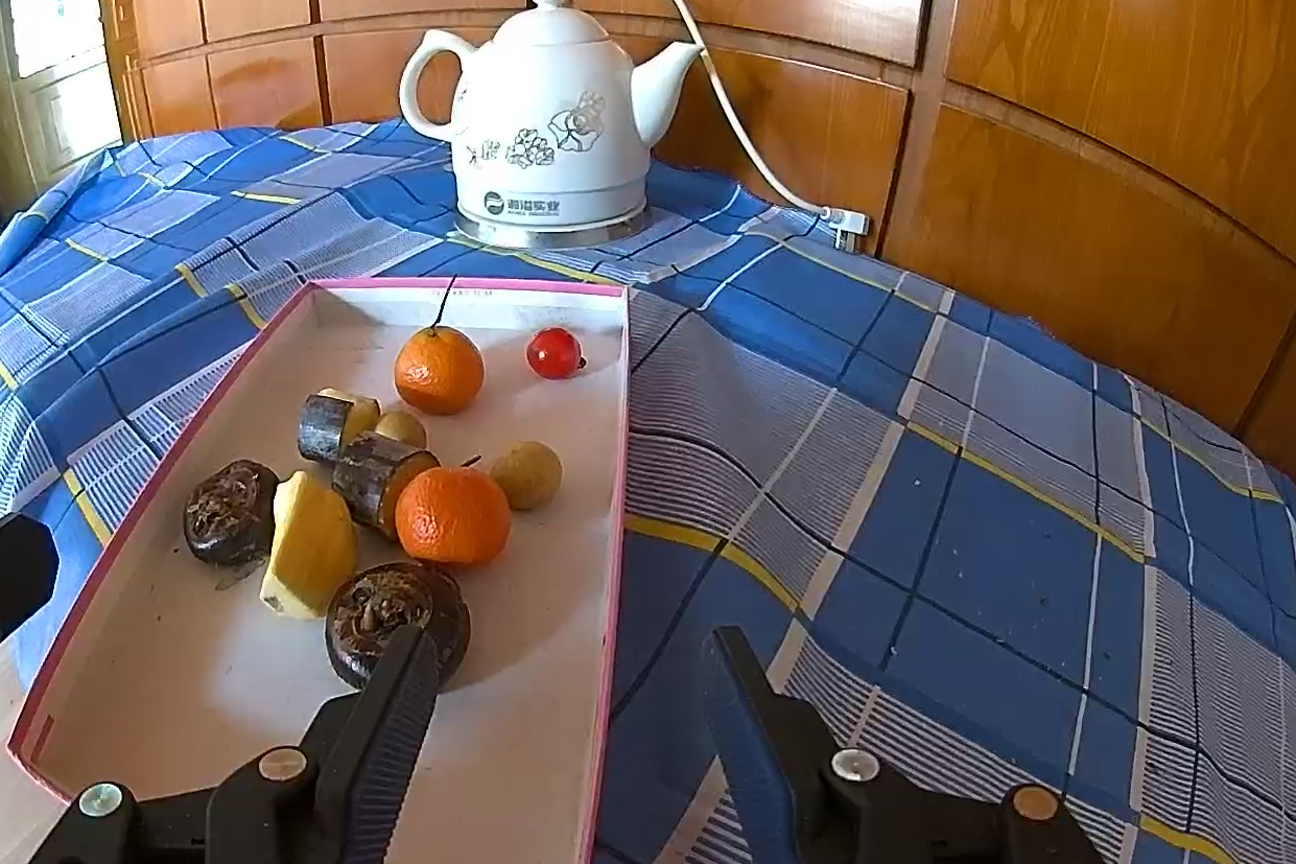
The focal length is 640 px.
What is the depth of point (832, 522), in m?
0.258
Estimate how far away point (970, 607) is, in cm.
22.6
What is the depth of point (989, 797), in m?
0.166
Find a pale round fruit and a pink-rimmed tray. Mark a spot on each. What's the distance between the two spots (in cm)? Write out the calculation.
Pale round fruit: at (531, 471), depth ≈ 24.1 cm
Pink-rimmed tray: at (165, 679), depth ≈ 18.8 cm
Offset across the image ≈ 15.0 cm
Depth offset = 24.1 - 18.8 = 5.3 cm
Distance = √(offset across the image² + depth offset²) = √(15.0² + 5.3²) = 15.9 cm
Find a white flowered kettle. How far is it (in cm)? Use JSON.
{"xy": [555, 127], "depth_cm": 38.2}
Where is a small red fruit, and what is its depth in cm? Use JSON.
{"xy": [555, 354], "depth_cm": 30.4}
